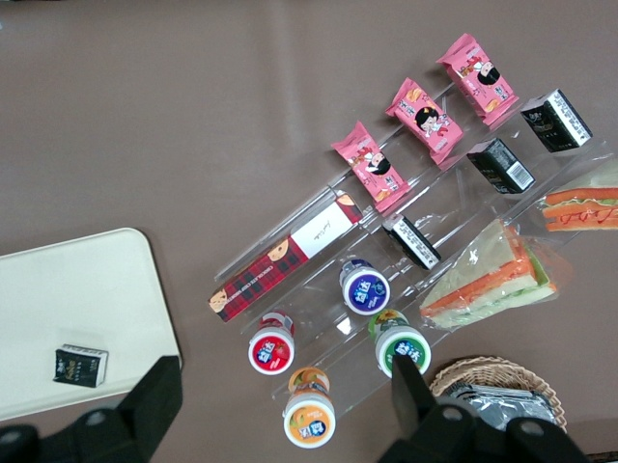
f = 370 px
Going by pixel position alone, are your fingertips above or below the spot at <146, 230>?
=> below
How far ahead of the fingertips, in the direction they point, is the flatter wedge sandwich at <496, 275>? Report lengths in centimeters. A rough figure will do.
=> 22 centimeters
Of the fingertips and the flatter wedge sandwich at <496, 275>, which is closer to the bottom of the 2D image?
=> the fingertips
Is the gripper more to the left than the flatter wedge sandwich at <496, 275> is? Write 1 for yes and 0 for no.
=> 1
